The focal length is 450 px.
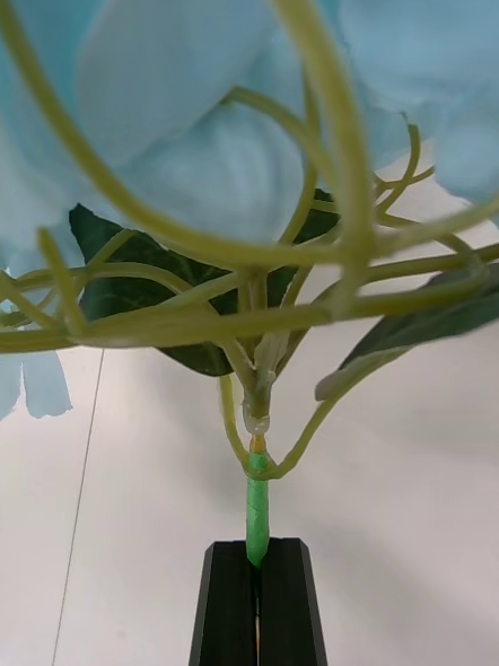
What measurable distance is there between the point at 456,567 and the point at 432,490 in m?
0.025

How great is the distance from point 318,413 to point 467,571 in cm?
6.5

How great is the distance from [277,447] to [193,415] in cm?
3.2

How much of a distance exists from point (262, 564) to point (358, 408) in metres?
0.059

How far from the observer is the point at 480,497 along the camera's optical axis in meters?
0.128

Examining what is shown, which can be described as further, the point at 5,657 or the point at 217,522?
the point at 5,657

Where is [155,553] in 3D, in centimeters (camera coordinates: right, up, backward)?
(-3.7, -8.7, -17.5)

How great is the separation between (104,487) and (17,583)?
82 millimetres

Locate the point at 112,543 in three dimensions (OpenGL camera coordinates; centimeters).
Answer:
(-5.7, -8.7, -18.2)

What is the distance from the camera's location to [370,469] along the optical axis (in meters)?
0.138

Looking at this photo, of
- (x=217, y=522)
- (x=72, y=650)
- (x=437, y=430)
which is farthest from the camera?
(x=72, y=650)

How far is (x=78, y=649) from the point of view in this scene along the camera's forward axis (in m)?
0.200

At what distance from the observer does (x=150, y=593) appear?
0.587ft

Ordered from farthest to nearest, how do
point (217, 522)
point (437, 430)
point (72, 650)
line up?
point (72, 650)
point (217, 522)
point (437, 430)

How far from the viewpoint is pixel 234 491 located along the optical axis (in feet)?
0.514

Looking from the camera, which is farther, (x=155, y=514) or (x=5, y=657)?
(x=5, y=657)

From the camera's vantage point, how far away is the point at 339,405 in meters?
0.138

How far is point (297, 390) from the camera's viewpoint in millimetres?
142

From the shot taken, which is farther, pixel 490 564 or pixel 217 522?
pixel 217 522

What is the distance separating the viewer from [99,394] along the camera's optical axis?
172 millimetres

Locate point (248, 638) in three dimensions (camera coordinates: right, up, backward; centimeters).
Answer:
(0.0, -5.4, -7.8)

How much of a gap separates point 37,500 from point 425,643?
0.161 m

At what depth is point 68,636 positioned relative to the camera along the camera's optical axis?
7.91 inches
